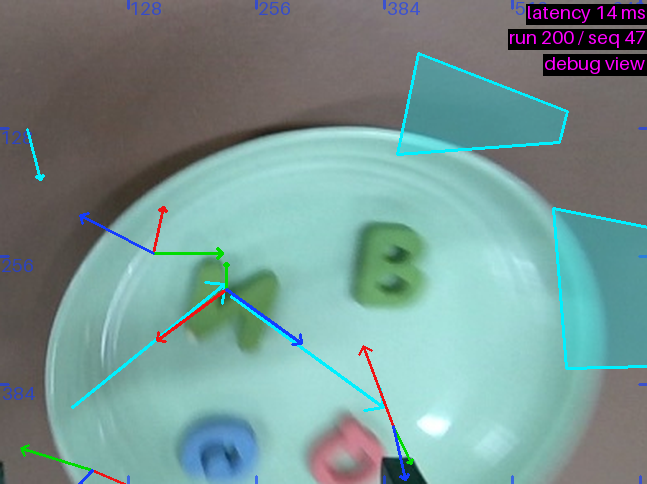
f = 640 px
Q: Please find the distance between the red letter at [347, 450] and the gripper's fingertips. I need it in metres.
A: 0.116 metres
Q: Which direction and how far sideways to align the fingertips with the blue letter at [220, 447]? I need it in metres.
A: right by 0.006 metres
